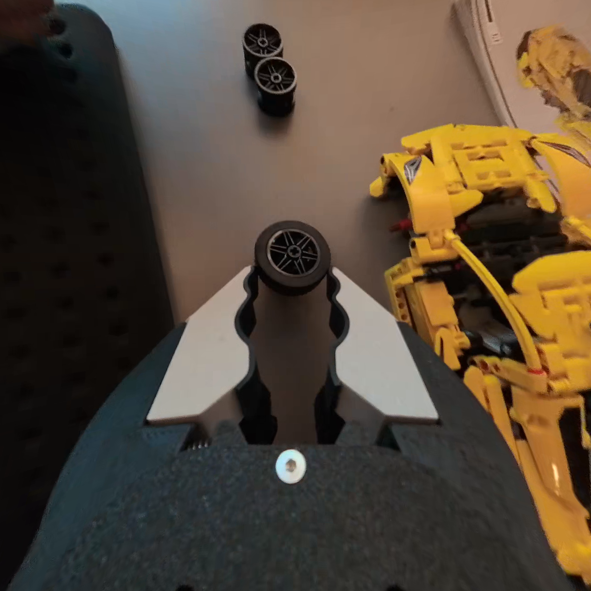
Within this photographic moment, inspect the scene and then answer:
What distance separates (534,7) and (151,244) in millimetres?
391

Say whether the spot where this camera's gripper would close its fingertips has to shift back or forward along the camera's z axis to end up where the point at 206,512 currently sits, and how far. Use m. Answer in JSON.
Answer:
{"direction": "back", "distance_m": 0.109}

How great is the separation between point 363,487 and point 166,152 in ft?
0.742

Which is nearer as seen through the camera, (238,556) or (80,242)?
(238,556)

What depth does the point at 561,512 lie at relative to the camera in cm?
11.9

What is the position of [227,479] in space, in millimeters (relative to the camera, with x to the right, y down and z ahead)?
(-13, 35, 48)

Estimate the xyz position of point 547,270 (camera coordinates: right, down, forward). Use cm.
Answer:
(12.0, -1.2, 11.8)

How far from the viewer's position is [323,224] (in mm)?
186

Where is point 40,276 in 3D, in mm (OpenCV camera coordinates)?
(-147, -11, 143)

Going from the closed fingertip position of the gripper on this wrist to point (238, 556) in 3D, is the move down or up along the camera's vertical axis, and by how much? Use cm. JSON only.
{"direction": "down", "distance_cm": 5.6}

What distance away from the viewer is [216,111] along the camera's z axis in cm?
19.2

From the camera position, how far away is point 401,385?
7.0 cm

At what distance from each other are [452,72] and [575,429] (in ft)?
0.902

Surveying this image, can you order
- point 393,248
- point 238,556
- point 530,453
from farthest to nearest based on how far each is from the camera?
point 393,248 → point 530,453 → point 238,556

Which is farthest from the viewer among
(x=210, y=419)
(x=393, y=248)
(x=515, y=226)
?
(x=393, y=248)

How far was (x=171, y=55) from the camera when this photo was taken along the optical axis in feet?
0.643

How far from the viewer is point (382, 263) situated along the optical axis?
185 mm

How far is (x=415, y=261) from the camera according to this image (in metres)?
0.146

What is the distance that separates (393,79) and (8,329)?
0.322 meters

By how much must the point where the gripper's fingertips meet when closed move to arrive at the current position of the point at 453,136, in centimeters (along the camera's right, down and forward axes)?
(10.4, -8.9, 1.0)

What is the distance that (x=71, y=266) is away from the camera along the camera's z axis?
14.6 centimetres

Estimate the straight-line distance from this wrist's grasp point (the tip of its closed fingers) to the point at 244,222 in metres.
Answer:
0.061

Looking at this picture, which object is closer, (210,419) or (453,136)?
(210,419)

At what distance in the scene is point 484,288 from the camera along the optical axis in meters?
0.147

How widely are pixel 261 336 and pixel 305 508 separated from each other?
0.424ft

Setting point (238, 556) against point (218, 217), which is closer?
point (238, 556)

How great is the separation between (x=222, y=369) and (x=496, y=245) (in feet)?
0.544
